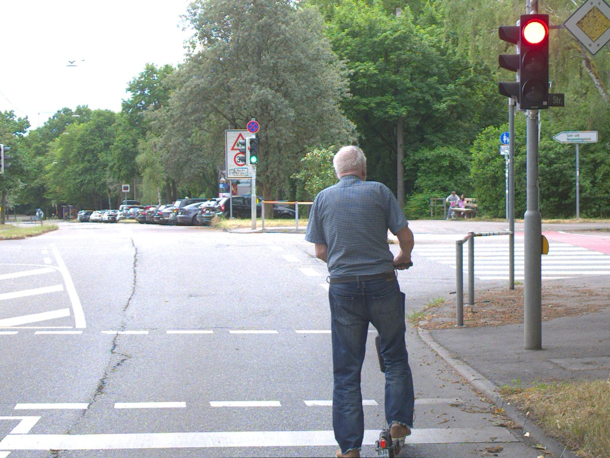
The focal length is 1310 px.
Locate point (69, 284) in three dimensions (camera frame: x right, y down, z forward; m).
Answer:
(-3.70, 0.86, 20.58)

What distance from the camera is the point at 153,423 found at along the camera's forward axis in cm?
892

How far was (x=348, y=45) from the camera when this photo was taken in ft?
205

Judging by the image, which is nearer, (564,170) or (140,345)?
(140,345)

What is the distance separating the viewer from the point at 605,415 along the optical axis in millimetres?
7967

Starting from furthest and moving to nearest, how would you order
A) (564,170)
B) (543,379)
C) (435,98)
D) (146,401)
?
(435,98) > (564,170) > (543,379) > (146,401)

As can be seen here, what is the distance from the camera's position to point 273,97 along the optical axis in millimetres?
50201

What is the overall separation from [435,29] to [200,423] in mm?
57174

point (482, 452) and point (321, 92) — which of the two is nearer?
point (482, 452)

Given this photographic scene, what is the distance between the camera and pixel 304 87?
168 ft

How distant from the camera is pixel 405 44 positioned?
199 feet

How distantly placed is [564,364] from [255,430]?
378 centimetres

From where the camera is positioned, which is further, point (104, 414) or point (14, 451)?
point (104, 414)

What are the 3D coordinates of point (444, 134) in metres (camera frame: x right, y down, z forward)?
(6.63, -4.43, 61.85)

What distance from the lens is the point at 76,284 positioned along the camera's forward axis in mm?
20428

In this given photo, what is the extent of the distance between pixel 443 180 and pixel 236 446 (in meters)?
52.7

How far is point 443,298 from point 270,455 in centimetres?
1119

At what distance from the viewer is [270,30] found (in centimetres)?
5173

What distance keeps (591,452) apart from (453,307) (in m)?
10.0

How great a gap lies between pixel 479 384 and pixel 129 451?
357 centimetres

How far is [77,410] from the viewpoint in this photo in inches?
369

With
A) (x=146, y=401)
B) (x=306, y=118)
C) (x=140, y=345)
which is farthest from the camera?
(x=306, y=118)

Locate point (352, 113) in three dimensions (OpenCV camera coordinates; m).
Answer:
(1.92, -4.65, 52.92)
